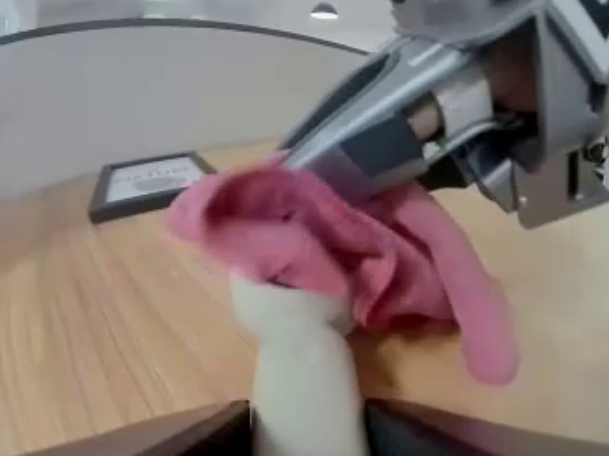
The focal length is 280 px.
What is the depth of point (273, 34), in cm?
51.1
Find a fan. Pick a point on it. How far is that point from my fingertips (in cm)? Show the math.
Where the fingertips would meet: at (329, 397), depth ≈ 11.0 cm
Fan: at (304, 410), depth ≈ 9.1 cm
Forward = object depth - fingertip depth = 9.1 - 11.0 = -1.9 cm
Right of the fingertips ≈ -1.0 cm
Down from the fingertips ≈ -0.4 cm
Total distance = √(forward² + right² + down²) = √((-1.9)² + (-1.0)² + (-0.4)²) = 2.2 cm
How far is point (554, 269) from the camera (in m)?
0.22
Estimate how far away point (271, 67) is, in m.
0.55
